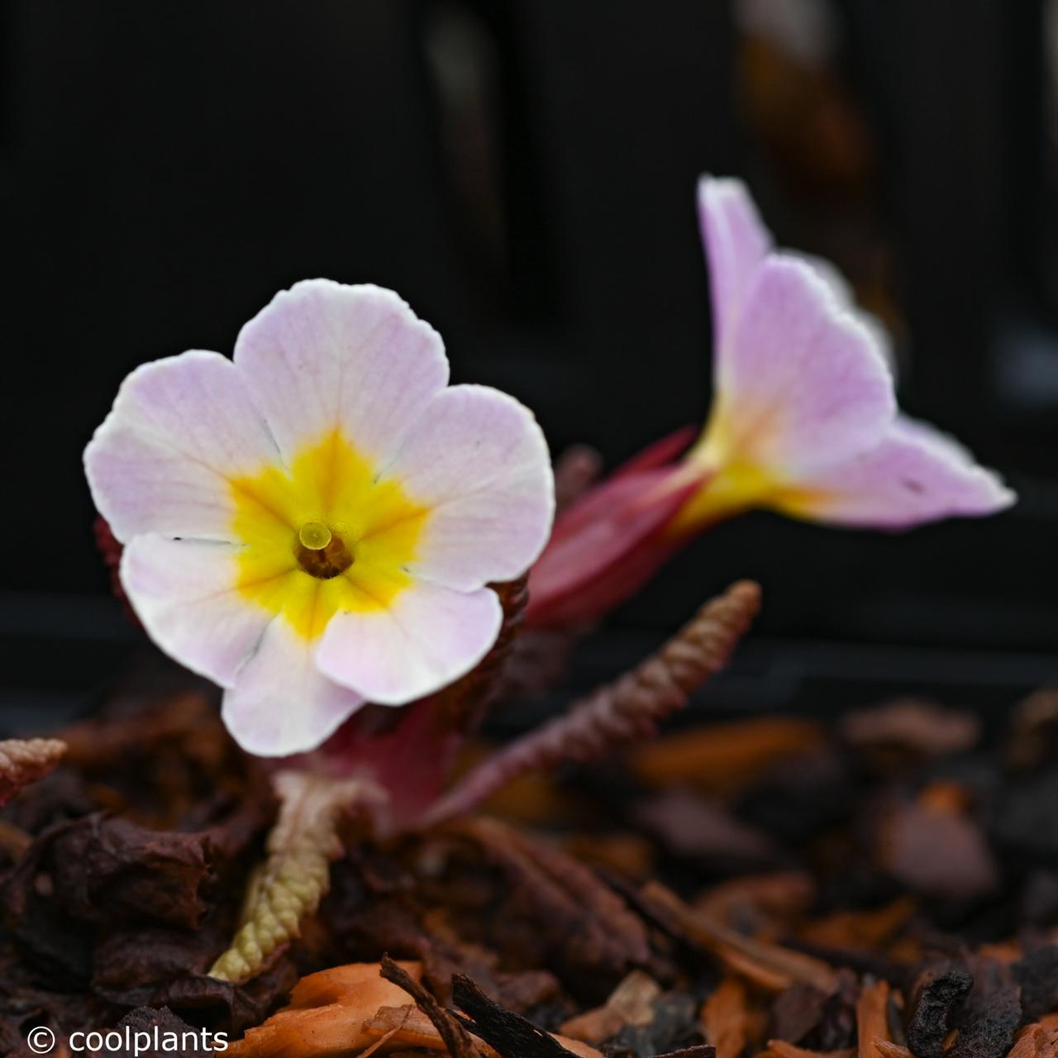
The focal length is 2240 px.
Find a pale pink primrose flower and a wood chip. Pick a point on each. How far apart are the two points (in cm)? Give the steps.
Pale pink primrose flower: pixel (764, 431), depth ≈ 15.6 cm
Wood chip: pixel (740, 947), depth ≈ 15.6 cm
Difference in the image plane ≈ 3.6 cm
Depth difference = 15.6 − 15.6 = 0.0 cm
Distance = √(difference in the image plane² + depth difference²) = √(3.6² + 0.0²) = 3.6 cm
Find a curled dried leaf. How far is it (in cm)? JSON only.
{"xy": [621, 702], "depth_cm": 15.6}
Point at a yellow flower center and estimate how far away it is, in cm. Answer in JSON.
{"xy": [324, 536], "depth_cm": 13.3}
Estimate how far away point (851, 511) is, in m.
0.16
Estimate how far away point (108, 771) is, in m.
0.17
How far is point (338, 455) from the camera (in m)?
0.13
